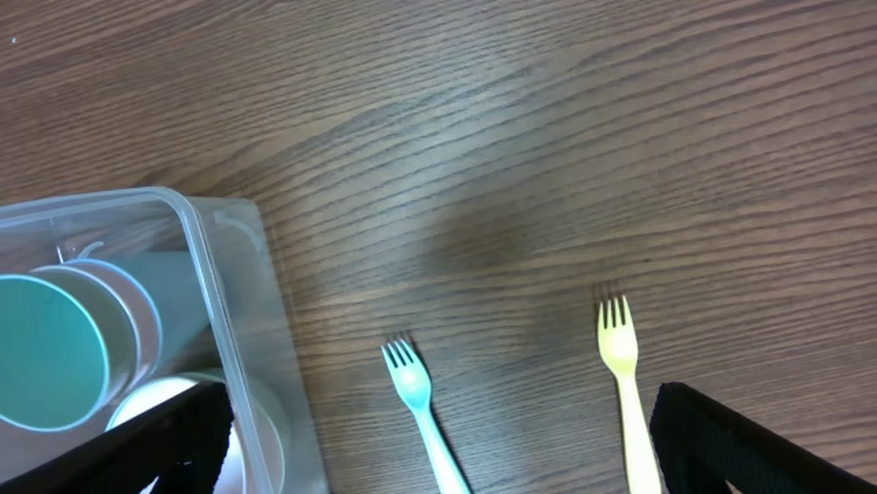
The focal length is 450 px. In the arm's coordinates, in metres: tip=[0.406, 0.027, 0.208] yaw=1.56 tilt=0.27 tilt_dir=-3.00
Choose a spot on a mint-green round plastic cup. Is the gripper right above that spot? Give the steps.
Mint-green round plastic cup: at (59, 361)
Going straight down, the gripper lands at: (449, 247)
Offset right in the picture ≈ -0.185 m
Offset up in the picture ≈ -0.040 m
Picture right, in the arm's axes = (cos(yaw), sin(yaw)) = (cos(1.56), sin(1.56)) = (0.011, 1.000)
Picture up, in the arm's axes = (-sin(yaw), cos(yaw)) = (-1.000, 0.011)
Move = offset right × picture right + offset up × picture up = -0.185 × (0.011, 1.000) + (-0.040) × (-1.000, 0.011) = (0.038, -0.185) m
New position = tip + move = (0.406, 0.027) + (0.038, -0.185) = (0.444, -0.158) m
Length of the move = √(0.038² + (-0.185)²) = 0.189 m
Lined up (within 0.02 m)? 0.189 ≥ 0.02, so no
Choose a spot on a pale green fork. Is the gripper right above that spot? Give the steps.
Pale green fork: at (617, 335)
Going straight down, the gripper lands at: (449, 247)
Offset right in the picture ≈ 0.116 m
Offset up in the picture ≈ -0.057 m
Picture right, in the arm's axes = (cos(yaw), sin(yaw)) = (cos(1.56), sin(1.56)) = (0.011, 1.000)
Picture up, in the arm's axes = (-sin(yaw), cos(yaw)) = (-1.000, 0.011)
Move = offset right × picture right + offset up × picture up = 0.116 × (0.011, 1.000) + (-0.057) × (-1.000, 0.011) = (0.058, 0.115) m
New position = tip + move = (0.406, 0.027) + (0.058, 0.115) = (0.464, 0.142) m
Length of the move = √(0.058² + 0.115²) = 0.129 m
Lined up (within 0.02 m)? 0.129 ≥ 0.02, so no
